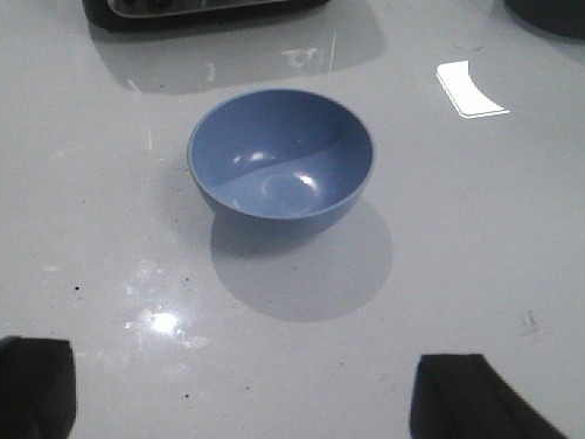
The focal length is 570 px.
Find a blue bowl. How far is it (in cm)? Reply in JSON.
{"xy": [280, 158], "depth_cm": 47.2}
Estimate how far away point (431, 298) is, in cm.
39.7
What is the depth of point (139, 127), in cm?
51.5
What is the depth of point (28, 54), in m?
0.588
